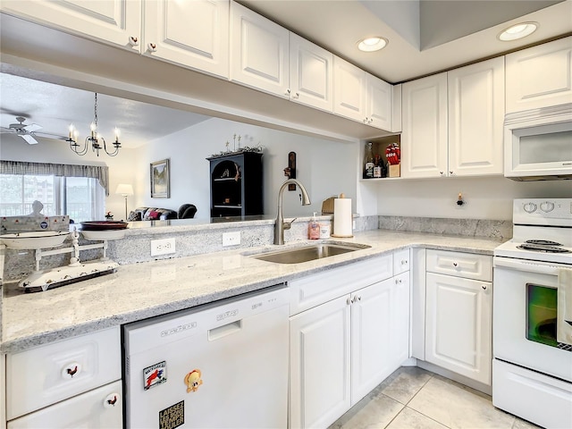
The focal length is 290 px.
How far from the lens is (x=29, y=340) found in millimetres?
658

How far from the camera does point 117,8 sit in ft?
3.49

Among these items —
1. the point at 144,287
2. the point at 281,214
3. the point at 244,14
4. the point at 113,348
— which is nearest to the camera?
the point at 113,348

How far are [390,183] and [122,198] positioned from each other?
348 cm

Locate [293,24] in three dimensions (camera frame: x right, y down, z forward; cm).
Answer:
(4, -108, 163)

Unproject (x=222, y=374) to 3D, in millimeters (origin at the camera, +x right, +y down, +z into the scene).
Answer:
(-222, 563, 1016)

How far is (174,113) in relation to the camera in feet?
12.4

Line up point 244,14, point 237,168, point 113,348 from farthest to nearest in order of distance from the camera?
point 237,168
point 244,14
point 113,348

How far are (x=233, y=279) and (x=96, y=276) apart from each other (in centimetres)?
54

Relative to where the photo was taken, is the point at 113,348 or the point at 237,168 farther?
the point at 237,168

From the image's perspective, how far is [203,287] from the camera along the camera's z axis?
1032mm

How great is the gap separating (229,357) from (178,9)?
141 cm

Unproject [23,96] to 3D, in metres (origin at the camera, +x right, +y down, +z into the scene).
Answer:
(-2.66, -1.19, 2.92)

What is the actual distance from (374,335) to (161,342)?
4.30 feet

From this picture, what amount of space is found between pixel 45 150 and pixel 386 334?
3902 millimetres

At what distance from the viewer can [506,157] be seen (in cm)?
185

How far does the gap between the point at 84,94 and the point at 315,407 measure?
3.57 meters

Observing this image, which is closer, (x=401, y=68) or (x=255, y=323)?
(x=255, y=323)

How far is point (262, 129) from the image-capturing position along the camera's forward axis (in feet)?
11.6

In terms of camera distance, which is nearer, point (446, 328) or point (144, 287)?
point (144, 287)

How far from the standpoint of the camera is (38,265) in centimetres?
102

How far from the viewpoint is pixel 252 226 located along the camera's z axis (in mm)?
1869

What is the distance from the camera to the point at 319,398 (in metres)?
1.40
